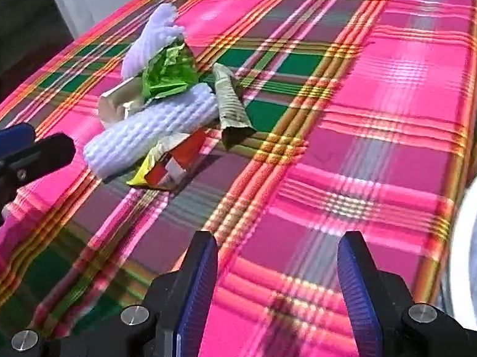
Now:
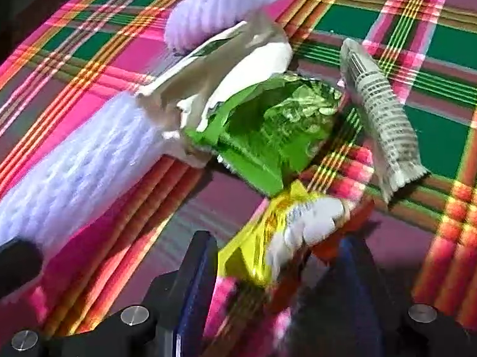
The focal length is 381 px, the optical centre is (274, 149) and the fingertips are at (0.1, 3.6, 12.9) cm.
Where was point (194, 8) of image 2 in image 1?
[135, 52]
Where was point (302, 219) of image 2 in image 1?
[168, 142]
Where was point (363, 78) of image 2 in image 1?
[218, 81]
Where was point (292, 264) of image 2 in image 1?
[160, 160]
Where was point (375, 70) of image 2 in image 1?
[226, 76]
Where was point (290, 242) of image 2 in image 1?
[161, 149]
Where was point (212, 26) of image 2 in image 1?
[144, 61]
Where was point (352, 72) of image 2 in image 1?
[214, 81]
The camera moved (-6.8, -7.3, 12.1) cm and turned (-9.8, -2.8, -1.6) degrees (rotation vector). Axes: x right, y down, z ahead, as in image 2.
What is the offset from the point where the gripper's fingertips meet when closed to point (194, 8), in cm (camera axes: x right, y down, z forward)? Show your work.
Match in image 1: (135, 52)
Lens distortion: too large to triangulate
Estimated depth ≈ 20.1 cm
Right of the camera ≈ -4.5 cm
Down from the camera ≈ -8.0 cm
From the fingertips = (right, down, depth) - fingertips = (-4.5, -8.0, 20.1) - (0.1, 3.6, 12.9) = (-4.6, -11.6, 7.2) cm
Is that point where the fingertips would close? no
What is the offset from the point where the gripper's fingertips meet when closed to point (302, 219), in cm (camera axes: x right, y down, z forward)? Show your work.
Match in image 1: (168, 142)
Lens distortion: small
With the camera's turn undone = (168, 142) rotated by (9.8, 2.8, 1.6) degrees = (187, 74)
Parallax in y = 74 - 219 = -145 px
Pixels from centre = 74 - 149 = -75 px
Depth = (focal length × move down - pixels from centre × move ahead) / parallax = (381 × (-7.3) - (-75) × 12.1) / (-145) = (-2781.3 - (-907.5)) / (-145) = -1873.8 / (-145) = 12.9 cm
Right of the camera = (x - centre x) × depth / focal length = (302 - 274) × 12.9 / 381 = 0.9 cm
Down from the camera = (y - centre y) × depth / focal length = (219 - 149) × 12.9 / 381 = 2.4 cm
From the fingertips = (right, down, depth) - fingertips = (0.9, 2.4, 12.9) - (0.1, 3.6, 12.9) = (0.8, -1.2, 0.0) cm
Is that point where the fingertips would close? maybe
